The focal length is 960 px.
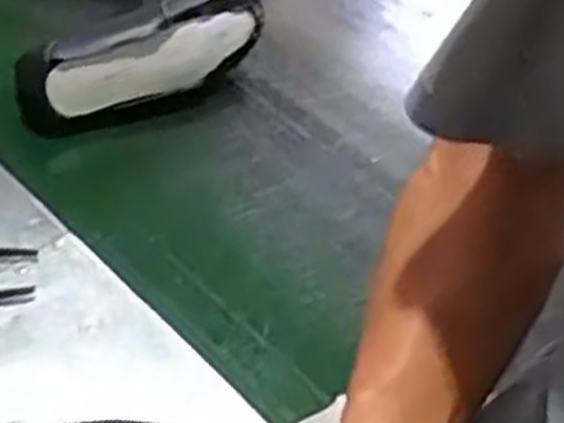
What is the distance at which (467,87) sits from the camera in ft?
1.27

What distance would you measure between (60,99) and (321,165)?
0.28 metres

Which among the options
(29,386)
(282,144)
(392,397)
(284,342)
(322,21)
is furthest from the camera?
(322,21)

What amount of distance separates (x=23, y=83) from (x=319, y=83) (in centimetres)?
35.2

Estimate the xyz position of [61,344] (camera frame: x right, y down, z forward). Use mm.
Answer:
(-173, 104, 744)

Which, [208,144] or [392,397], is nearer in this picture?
[392,397]

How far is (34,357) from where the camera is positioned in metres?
0.73

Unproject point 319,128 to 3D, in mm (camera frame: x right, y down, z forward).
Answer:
(41, -91, 1048)

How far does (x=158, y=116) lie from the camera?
1.01 metres

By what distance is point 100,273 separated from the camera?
0.80 m

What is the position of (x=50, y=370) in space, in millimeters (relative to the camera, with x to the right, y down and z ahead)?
(-177, 121, 726)

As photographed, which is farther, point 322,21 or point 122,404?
point 322,21

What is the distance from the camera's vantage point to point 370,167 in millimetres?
1005

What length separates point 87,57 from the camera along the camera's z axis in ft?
3.10

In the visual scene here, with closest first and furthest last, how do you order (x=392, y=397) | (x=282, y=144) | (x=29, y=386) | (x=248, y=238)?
(x=392, y=397) → (x=29, y=386) → (x=248, y=238) → (x=282, y=144)

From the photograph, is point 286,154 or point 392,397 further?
point 286,154

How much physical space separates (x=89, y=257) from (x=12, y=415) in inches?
6.40

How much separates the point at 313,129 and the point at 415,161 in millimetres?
114

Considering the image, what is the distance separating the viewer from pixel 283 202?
3.155ft

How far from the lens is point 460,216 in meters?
0.45

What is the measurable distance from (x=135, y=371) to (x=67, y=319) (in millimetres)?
74

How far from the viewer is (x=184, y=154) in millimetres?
984

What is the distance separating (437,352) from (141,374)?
357 mm
